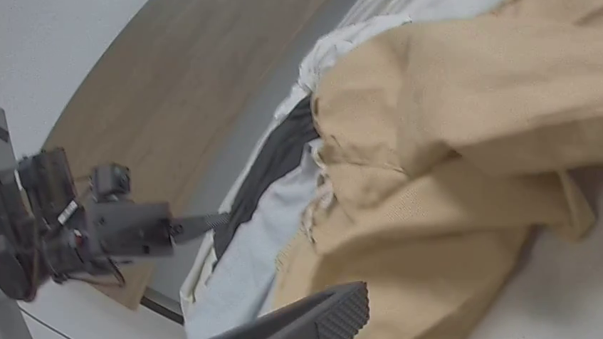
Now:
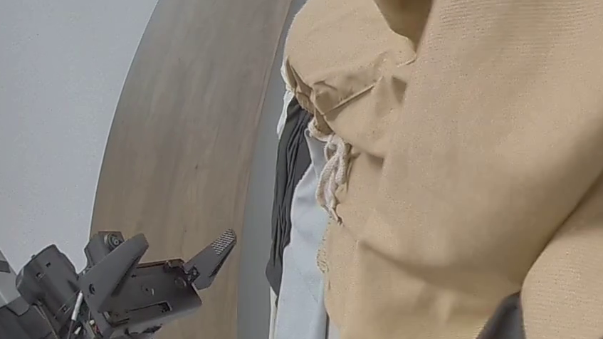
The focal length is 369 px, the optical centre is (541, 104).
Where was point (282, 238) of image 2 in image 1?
[244, 214]
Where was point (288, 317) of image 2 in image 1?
[223, 285]
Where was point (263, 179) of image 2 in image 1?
[241, 143]
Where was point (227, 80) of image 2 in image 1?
[245, 37]
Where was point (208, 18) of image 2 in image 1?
out of view
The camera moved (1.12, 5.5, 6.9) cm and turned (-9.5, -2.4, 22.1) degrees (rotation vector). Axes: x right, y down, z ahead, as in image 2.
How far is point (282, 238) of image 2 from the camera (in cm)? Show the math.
In image 1: (244, 214)
Lens distortion: too large to triangulate
Depth by eye ~ 41.4 cm
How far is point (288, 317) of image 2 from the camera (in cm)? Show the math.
In image 1: (223, 285)
Lens distortion: too large to triangulate
Depth by eye ~ 35.3 cm
